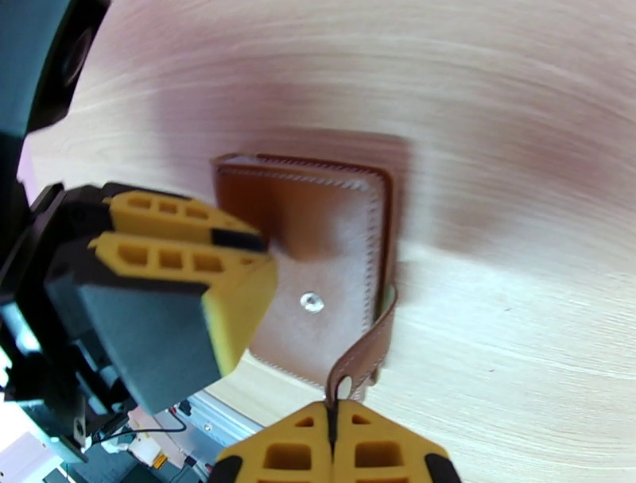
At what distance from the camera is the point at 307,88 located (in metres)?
0.107

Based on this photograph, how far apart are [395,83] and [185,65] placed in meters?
0.099

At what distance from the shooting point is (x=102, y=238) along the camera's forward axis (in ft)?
0.270

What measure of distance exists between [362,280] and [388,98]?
0.062 metres

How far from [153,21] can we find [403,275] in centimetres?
17.5

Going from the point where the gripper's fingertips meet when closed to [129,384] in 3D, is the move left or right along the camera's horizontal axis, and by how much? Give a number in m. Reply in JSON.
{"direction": "left", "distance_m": 0.066}

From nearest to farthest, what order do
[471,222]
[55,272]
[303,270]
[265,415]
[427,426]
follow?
[55,272], [471,222], [303,270], [427,426], [265,415]

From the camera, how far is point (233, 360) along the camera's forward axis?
10.0 centimetres

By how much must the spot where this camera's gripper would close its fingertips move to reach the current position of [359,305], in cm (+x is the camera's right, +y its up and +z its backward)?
(0.9, 2.8, -3.3)

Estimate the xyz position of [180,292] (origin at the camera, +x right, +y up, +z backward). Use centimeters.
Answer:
(-3.8, -1.1, -8.0)

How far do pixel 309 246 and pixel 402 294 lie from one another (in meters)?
0.042

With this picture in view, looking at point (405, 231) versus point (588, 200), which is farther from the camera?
point (405, 231)

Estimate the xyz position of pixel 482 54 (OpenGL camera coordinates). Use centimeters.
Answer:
(4.4, 5.6, -7.5)

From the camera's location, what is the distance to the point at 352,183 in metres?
0.105

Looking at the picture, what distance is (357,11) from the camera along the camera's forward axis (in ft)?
0.278

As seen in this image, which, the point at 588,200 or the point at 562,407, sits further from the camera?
the point at 562,407

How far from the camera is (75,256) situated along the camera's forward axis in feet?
0.239

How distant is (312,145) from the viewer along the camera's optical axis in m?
0.118

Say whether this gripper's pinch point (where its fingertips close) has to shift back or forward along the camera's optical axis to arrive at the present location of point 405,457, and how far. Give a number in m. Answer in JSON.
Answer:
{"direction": "back", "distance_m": 0.030}

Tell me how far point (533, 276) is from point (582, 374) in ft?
0.195

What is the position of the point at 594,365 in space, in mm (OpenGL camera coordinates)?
(112, -49, -98)

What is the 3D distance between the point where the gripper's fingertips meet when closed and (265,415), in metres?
0.199

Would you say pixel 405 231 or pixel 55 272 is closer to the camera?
pixel 55 272

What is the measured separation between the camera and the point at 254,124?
0.409 ft

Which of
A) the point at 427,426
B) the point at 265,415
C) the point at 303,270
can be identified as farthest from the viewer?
the point at 265,415

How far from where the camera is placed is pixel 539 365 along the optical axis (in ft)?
0.369

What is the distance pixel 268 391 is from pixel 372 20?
23.3 cm
